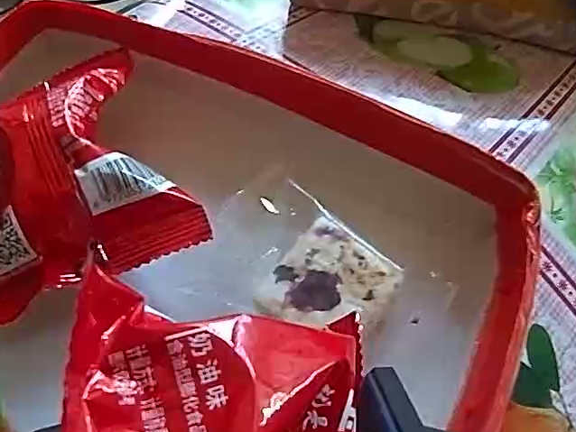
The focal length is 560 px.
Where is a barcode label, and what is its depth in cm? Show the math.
Position in the image: (112, 179)
Edge pixels: (81, 191), (149, 167)
Span in the image = √((149 - 81)² + (191 - 167)²) = 72 px
Real span ≈ 2.0 cm
Distance = focal length · real span / span in the image = 560 · 2.0 / 72 = 15.6 cm
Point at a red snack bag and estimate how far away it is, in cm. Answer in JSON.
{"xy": [202, 427], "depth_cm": 8.3}
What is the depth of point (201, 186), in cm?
17.6
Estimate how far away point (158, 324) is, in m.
0.09
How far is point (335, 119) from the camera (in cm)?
17.5
